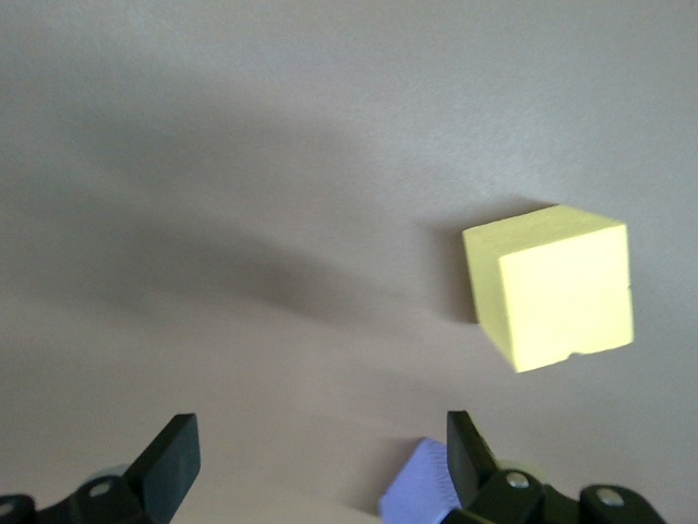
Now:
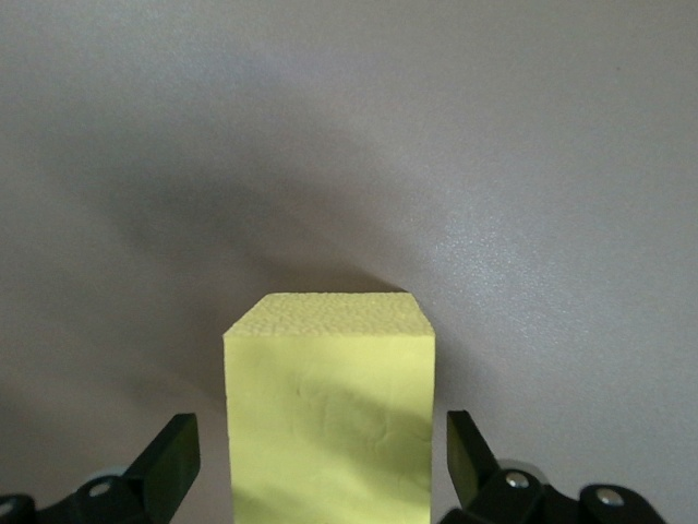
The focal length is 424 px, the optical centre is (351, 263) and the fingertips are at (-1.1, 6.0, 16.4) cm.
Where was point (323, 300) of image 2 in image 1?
[512, 224]
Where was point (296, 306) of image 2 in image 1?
[503, 231]
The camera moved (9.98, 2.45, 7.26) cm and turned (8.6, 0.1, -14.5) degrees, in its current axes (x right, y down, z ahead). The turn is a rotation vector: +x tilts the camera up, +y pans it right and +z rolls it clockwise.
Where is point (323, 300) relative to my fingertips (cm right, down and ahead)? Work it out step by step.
Match in image 1: (512, 224)
Lens distortion: small
Corrected for the turn = (512, 224) rotated by (-8.6, -0.1, 14.5) degrees = (509, 329)
Disparity in x = 509 − 323 = 186 px
Pixels from centre = 509 − 351 = 158 px
Depth = (focal length × move right − pixels from centre × move ahead) / disparity = (424 × 9.98 − 158 × 7.26) / 186 = (4231.52 − 1147.08) / 186 = 3084.44 / 186 = 16.6 cm
Right of the camera = (x − centre x) × depth / focal length = (323 − 351) × 16.6 / 424 = -1.1 cm
Down from the camera = (y − centre y) × depth / focal length = (300 − 263) × 16.6 / 424 = 1.4 cm
Offset = (right, down, depth) − fingertips = (-1.1, 1.4, 16.6) − (-1.1, 6.0, 16.4) = (0.0, -4.6, 0.2) cm
Between the fingers? no
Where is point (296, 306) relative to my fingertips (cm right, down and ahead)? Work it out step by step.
Match in image 1: (503, 231)
Lens distortion: small
Corrected for the turn = (503, 231) rotated by (-8.6, -0.1, 14.5) degrees = (498, 333)
Disparity in x = 498 − 296 = 202 px
Pixels from centre = 498 − 351 = 147 px
Depth = (focal length × move right − pixels from centre × move ahead) / disparity = (424 × 9.98 − 147 × 7.26) / 202 = (4231.52 − 1067.22) / 202 = 3164.3 / 202 = 15.7 cm
Right of the camera = (x − centre x) × depth / focal length = (296 − 351) × 15.7 / 424 = -2.0 cm
Down from the camera = (y − centre y) × depth / focal length = (306 − 263) × 15.7 / 424 = 1.6 cm
Offset = (right, down, depth) − fingertips = (-2.0, 1.6, 15.7) − (-1.1, 6.0, 16.4) = (-0.9, -4.4, -0.7) cm
Between the fingers? no
